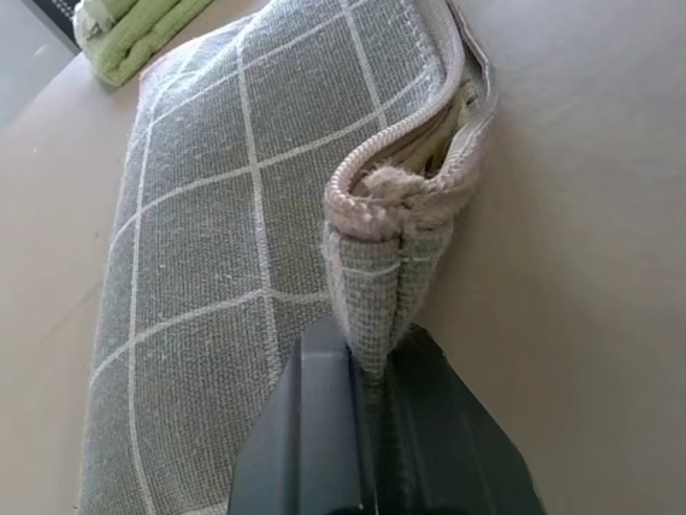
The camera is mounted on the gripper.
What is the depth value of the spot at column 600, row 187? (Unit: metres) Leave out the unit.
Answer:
0.143
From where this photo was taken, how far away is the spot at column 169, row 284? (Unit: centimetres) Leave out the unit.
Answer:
15.3
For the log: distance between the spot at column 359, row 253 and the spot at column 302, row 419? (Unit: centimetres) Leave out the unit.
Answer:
2.1
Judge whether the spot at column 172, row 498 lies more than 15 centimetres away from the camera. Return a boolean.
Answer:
False
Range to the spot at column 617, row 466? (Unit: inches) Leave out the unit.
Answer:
4.0
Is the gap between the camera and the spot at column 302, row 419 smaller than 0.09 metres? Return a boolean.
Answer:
True
